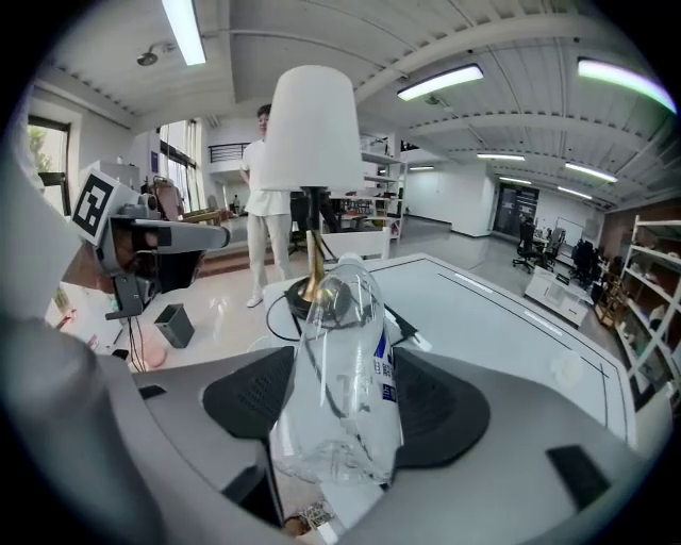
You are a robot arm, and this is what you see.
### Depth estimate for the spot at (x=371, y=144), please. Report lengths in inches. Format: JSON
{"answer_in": 101.0}

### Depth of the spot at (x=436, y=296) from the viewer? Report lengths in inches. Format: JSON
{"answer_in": 13.7}

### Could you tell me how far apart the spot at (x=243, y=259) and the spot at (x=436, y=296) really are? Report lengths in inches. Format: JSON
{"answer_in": 110.2}

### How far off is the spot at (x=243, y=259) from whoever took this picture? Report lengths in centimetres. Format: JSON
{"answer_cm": 239.4}

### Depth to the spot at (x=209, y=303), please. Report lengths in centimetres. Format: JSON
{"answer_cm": 146.2}

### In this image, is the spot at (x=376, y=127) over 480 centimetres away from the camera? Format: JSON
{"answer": false}

